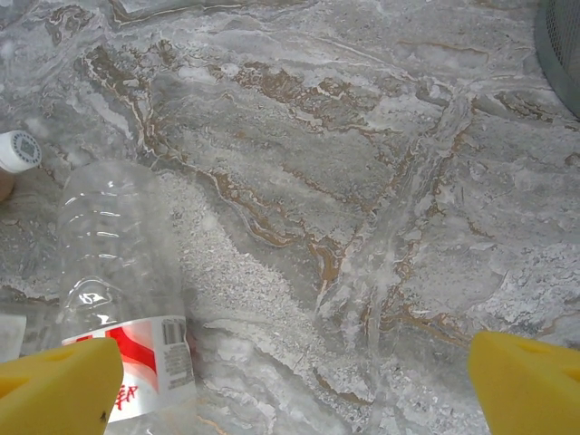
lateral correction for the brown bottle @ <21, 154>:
left
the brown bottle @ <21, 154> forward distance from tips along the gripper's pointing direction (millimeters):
194
